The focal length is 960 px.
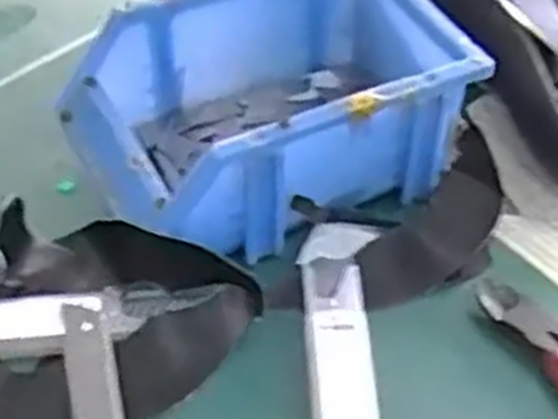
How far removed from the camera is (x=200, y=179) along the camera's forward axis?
40.8cm

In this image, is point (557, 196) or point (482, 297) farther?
point (557, 196)

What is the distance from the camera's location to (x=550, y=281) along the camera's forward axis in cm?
45.5

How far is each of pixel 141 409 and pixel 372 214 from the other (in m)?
0.148

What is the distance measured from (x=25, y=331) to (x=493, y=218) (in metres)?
0.230

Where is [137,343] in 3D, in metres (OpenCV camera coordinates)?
(-0.061, 0.058, 0.415)

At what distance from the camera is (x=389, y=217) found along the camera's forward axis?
0.471 m

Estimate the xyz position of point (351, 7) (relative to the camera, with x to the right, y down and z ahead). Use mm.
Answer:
(40, -111, 532)

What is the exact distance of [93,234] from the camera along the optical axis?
46.8cm

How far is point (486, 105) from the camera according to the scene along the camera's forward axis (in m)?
0.539

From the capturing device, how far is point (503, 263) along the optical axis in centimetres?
46.0

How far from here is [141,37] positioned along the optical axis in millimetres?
480

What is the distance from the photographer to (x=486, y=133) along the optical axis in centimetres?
52.0

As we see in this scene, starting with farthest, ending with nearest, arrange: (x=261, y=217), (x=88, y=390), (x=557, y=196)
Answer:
1. (x=557, y=196)
2. (x=261, y=217)
3. (x=88, y=390)

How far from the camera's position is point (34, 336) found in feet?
1.349

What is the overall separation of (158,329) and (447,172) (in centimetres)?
17.3

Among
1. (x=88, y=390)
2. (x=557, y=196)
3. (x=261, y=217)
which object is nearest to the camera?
(x=88, y=390)

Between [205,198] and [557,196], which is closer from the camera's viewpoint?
[205,198]

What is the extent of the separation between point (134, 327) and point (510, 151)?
0.222m

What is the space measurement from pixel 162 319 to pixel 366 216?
0.369 ft

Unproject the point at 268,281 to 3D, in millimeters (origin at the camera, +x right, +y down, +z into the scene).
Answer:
(-5, 33, 439)

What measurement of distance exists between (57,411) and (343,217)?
0.160m

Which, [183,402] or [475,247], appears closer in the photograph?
[183,402]
